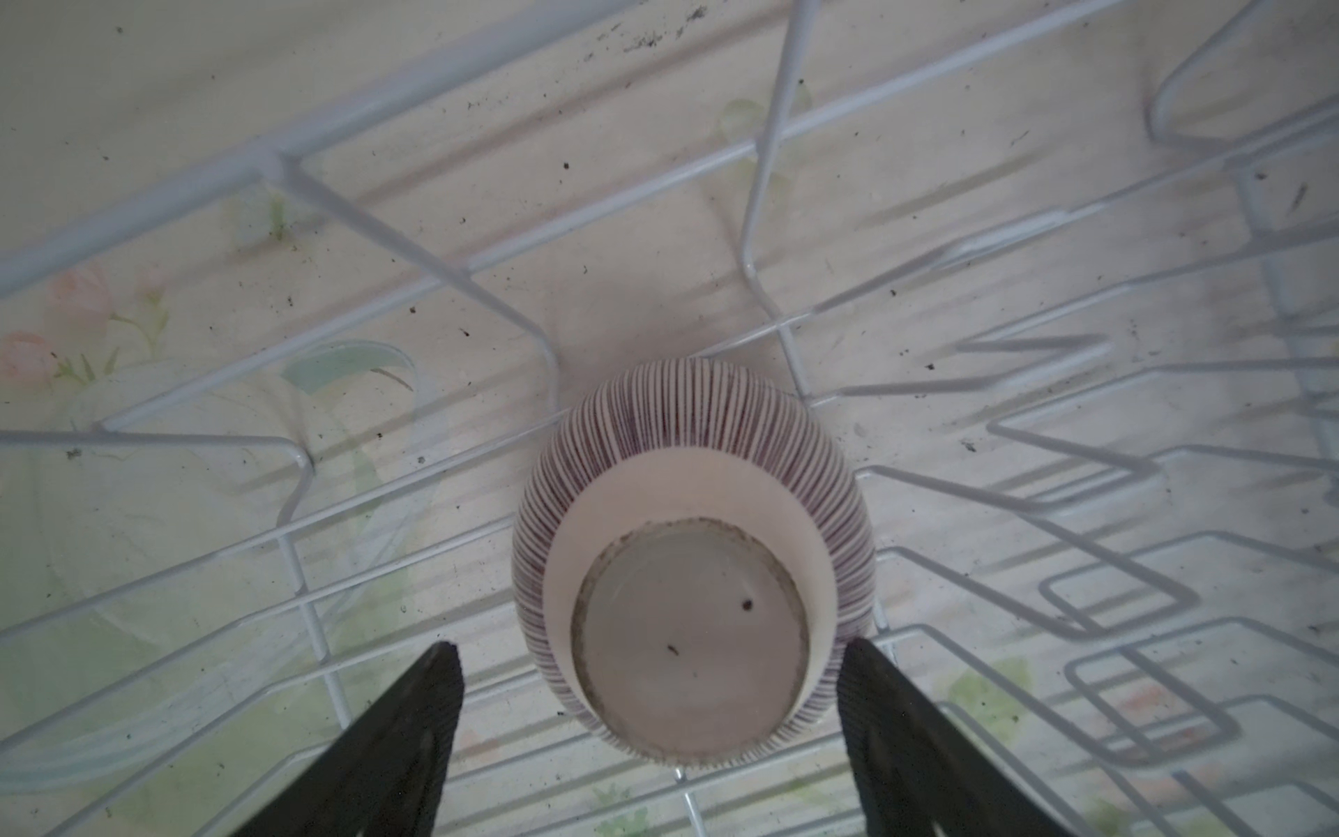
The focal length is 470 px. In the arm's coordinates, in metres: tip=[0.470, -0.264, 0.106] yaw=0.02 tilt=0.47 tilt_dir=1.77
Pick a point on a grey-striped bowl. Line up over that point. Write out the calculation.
Grey-striped bowl: pixel (696, 552)
Spot straight below the gripper: (651, 657)
Error right in the picture ≈ 0.009 m
Error up in the picture ≈ 0.023 m
Picture right, in the arm's axes = (cos(yaw), sin(yaw)) = (cos(0.02), sin(0.02)) = (1.000, 0.020)
Picture up, in the arm's axes = (-sin(yaw), cos(yaw)) = (-0.020, 1.000)
Move = error right × picture right + error up × picture up = 0.009 × (1.000, 0.020) + 0.023 × (-0.020, 1.000) = (0.009, 0.023) m
Goal = tip + move = (0.470, -0.264) + (0.009, 0.023) = (0.479, -0.241) m
Length of the move = √(0.009² + 0.023²) = 0.025 m
Lined up before moving (within 0.02 m)? 0.025 ≥ 0.02, so no
